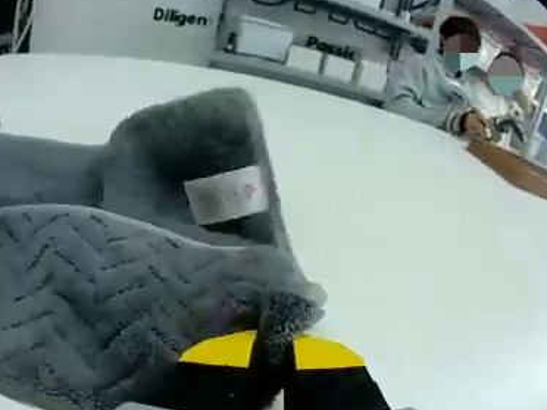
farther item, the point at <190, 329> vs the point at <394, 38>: the point at <394, 38>
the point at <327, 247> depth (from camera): 9 inches
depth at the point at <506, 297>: 9 inches
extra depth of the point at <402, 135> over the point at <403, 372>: 21 inches
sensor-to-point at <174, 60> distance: 90 inches
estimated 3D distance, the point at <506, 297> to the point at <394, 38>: 107 inches
